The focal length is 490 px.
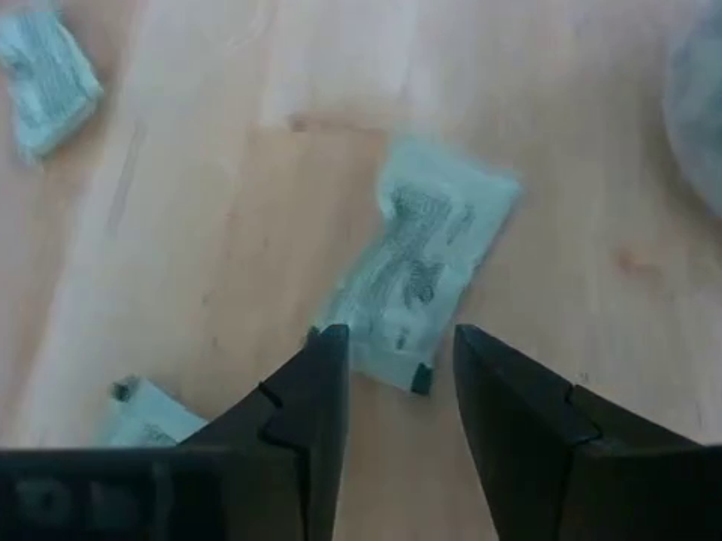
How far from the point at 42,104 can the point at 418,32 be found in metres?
0.11

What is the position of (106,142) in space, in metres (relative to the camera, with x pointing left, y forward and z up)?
(0.074, 0.143, 0.038)

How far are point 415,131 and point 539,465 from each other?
9.1 centimetres

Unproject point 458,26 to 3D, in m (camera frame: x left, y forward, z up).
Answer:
(-0.028, 0.139, 0.070)

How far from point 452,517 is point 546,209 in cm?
7.4

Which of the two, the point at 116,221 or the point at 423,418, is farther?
the point at 116,221

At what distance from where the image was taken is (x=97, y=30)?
15.7 cm

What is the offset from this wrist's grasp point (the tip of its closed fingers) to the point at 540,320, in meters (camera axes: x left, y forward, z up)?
(-0.030, 0.003, 0.006)

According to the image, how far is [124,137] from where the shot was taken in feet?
0.47

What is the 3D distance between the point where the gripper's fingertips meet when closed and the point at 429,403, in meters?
0.01

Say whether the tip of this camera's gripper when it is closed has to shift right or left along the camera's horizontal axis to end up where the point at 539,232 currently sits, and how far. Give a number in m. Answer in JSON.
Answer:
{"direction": "right", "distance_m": 0.032}

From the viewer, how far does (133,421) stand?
0.367ft

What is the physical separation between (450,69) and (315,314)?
77 millimetres

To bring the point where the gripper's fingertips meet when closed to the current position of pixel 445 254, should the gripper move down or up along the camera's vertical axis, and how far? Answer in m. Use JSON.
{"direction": "up", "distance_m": 0.022}

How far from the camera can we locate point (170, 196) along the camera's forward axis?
0.443 ft

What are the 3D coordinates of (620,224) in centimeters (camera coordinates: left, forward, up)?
(-6.2, 11.7, 1.1)

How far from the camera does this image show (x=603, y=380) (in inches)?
4.22

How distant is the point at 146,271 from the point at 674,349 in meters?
0.13

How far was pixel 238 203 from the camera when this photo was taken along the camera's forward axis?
0.13m

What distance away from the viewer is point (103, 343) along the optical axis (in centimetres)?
12.5

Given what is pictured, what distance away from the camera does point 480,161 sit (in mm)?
126

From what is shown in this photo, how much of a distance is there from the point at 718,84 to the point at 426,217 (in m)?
0.07

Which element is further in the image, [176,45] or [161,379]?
[176,45]

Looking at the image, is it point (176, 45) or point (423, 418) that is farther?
point (176, 45)

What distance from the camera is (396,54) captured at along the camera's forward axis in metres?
0.14
